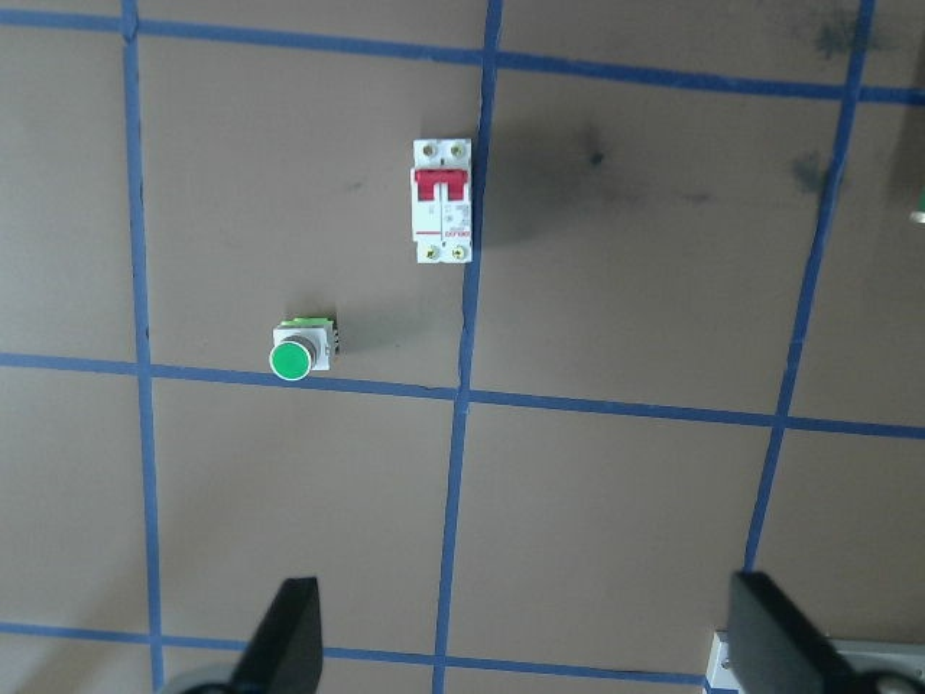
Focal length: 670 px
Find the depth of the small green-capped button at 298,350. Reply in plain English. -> Seen from the camera, the small green-capped button at 298,350 lies at a depth of 427 mm.
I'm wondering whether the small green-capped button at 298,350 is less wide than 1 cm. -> no
